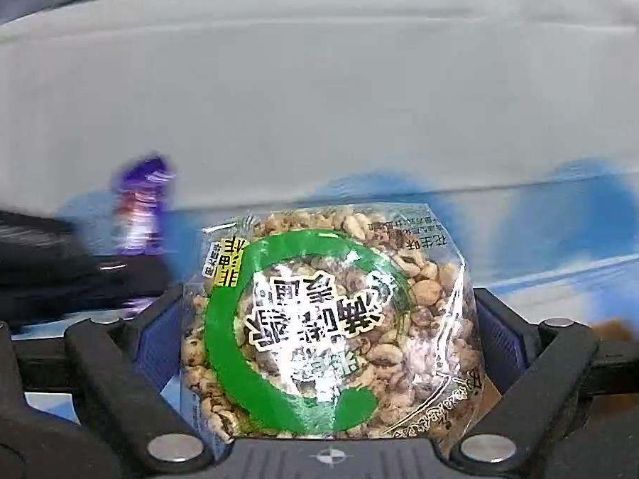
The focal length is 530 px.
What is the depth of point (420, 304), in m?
0.106
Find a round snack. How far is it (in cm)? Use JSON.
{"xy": [331, 319], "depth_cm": 10.3}
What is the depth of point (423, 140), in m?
0.678
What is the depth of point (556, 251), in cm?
71.8
